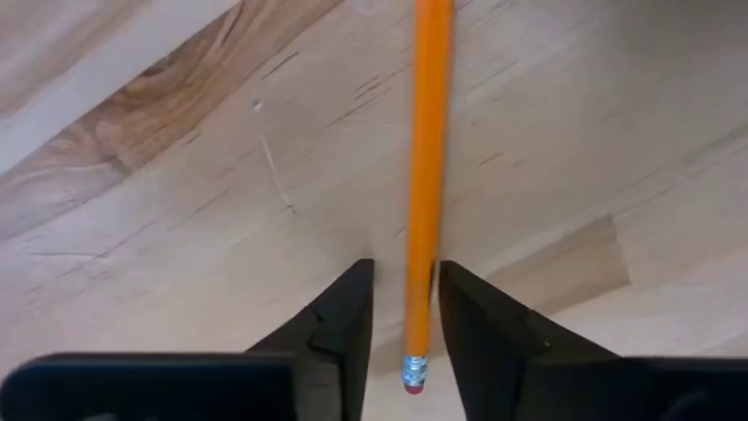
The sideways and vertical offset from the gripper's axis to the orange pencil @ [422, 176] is 0 cm right and 3 cm up.
